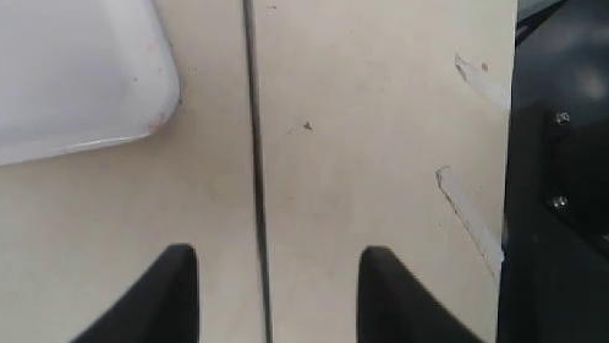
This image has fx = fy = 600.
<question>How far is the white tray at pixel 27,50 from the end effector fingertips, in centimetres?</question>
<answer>approx 16.8 cm</answer>
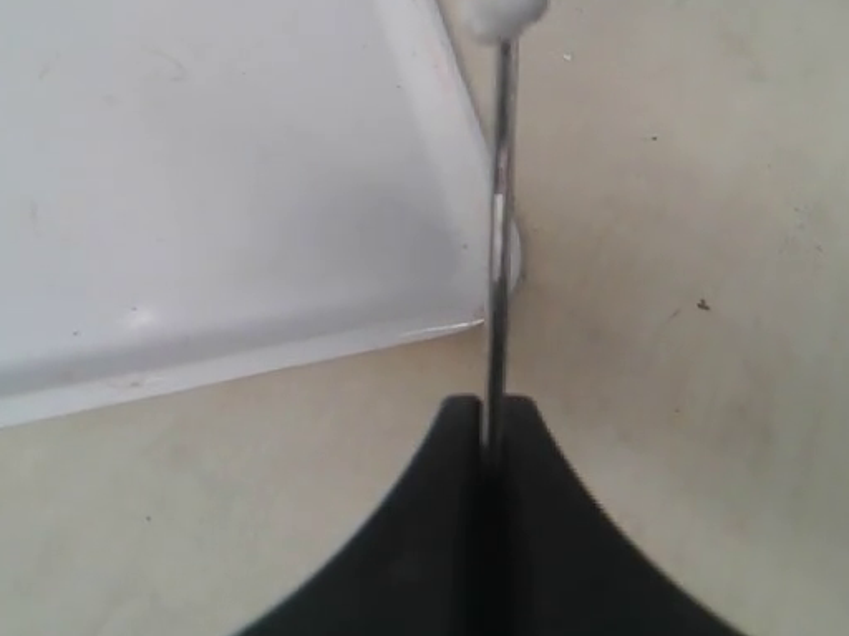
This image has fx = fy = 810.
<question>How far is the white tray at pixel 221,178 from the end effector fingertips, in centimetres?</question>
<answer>approx 15.9 cm</answer>
